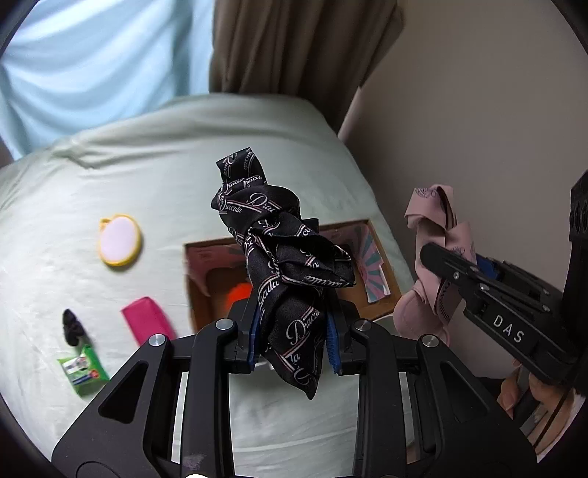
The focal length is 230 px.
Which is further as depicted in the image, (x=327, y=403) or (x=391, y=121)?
(x=391, y=121)

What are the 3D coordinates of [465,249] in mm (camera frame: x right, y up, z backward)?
(139, -11, -141)

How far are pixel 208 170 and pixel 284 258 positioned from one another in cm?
49.1

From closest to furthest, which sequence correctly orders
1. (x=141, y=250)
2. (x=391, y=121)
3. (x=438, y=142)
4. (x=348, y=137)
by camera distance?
1. (x=141, y=250)
2. (x=438, y=142)
3. (x=391, y=121)
4. (x=348, y=137)

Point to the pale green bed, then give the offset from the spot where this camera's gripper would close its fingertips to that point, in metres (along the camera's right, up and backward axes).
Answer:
[110, 177], offset (-0.480, 0.192, -0.302)

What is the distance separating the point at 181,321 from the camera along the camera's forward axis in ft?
1.141

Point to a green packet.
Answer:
(83, 370)

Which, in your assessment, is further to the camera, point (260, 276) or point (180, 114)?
point (180, 114)

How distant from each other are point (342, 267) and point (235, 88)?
712mm

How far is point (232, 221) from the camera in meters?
0.117

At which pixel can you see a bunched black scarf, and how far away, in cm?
[283,265], 9.6 cm

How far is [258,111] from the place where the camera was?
60.5cm

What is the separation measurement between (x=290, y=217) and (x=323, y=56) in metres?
0.722

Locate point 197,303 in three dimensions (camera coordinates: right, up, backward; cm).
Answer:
(-13.7, -9.6, -29.3)

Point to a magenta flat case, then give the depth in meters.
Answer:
[149, 324], 0.296 meters

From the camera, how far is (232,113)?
0.577 m

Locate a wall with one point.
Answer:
(478,129)

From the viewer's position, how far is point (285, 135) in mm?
602

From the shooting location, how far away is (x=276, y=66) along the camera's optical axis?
0.526m

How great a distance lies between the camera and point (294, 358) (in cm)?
8.3

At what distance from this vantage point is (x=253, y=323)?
0.273 ft

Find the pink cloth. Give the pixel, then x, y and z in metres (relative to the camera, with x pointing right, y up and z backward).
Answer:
[430, 286], at (0.107, -0.039, -0.148)

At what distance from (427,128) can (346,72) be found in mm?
336
